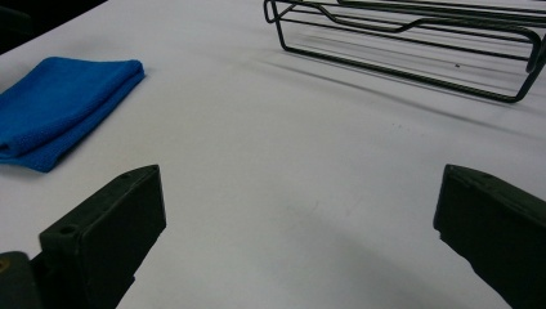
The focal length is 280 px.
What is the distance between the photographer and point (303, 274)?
0.141 metres

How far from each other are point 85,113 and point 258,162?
18.4 cm

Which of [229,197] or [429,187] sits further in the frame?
[229,197]

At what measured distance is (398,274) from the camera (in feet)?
0.433

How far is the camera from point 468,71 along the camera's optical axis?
0.210 metres

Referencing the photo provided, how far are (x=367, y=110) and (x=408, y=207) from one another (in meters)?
0.083

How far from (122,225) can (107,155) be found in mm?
202

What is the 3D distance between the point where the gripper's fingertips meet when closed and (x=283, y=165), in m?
0.078

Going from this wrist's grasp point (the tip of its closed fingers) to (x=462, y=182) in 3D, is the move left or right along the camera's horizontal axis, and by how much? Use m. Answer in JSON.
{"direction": "right", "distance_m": 0.044}

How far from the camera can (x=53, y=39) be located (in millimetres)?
487

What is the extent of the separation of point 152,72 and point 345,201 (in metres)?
0.268

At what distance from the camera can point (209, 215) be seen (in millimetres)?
177

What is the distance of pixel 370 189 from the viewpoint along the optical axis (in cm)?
16.5

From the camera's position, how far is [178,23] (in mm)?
399

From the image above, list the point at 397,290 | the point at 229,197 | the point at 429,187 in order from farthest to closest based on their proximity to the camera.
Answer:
the point at 229,197
the point at 429,187
the point at 397,290

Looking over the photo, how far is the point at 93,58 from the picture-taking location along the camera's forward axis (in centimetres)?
38.9

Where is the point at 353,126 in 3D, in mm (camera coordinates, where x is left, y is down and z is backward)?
(-58, -20, -199)

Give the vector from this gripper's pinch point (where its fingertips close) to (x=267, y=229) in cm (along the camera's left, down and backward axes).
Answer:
(1.2, 3.7, -5.0)

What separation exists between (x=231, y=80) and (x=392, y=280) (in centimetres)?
21.7

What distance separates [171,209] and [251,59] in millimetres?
176

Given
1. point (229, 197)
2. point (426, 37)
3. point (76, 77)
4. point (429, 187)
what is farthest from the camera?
point (76, 77)

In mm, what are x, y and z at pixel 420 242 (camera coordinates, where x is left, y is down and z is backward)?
(-74, 44, -139)

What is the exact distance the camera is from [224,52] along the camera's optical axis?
31.3 centimetres

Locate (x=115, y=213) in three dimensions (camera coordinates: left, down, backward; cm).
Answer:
(3.7, 1.4, -6.6)

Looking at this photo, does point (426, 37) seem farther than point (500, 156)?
Yes

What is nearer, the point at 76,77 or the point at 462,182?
the point at 462,182

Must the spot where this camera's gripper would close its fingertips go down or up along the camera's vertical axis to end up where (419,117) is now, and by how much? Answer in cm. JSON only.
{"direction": "up", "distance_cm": 3.2}
